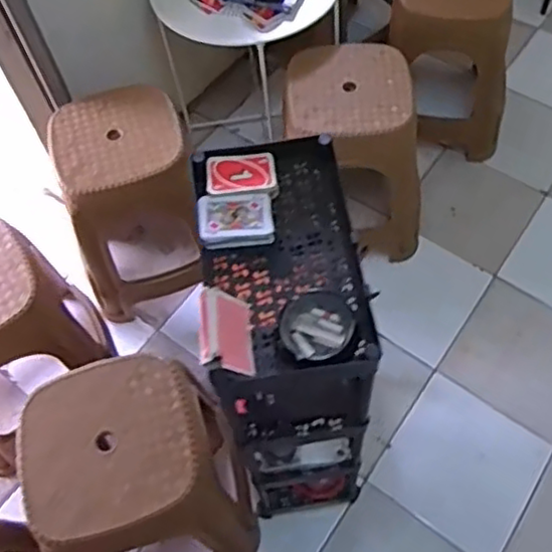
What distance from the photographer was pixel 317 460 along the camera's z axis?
3.975 ft

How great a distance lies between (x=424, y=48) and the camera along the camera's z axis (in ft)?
5.24

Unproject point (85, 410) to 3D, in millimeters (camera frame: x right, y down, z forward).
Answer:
(-302, 211, 1123)

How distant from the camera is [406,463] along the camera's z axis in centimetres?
149.7

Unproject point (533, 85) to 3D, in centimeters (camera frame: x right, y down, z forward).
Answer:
(76.5, -56.4, 195.1)

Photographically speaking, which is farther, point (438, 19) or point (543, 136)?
point (543, 136)

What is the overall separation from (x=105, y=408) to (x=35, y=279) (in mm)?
274

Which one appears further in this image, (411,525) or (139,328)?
(139,328)

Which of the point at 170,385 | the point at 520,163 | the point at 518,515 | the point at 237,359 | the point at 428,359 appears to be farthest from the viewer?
the point at 520,163

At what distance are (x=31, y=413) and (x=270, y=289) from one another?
52.3 centimetres

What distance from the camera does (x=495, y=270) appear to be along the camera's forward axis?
1686mm

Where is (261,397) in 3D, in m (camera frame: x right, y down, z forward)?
(-0.019, 0.170, 0.987)

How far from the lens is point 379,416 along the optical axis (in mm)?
1537

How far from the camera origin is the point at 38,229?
188.0 cm

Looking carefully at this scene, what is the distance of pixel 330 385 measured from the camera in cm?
99.9

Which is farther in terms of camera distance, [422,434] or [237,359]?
[422,434]

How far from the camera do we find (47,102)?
155.1 centimetres

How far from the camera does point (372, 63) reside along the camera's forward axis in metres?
1.44

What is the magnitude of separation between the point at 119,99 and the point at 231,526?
0.88 meters

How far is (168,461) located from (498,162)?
1.22 meters

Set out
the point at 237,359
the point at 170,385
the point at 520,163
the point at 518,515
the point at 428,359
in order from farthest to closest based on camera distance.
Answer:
the point at 520,163 > the point at 428,359 > the point at 518,515 > the point at 170,385 > the point at 237,359

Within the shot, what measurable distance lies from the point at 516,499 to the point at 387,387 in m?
0.34

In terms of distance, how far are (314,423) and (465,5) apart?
3.549 feet
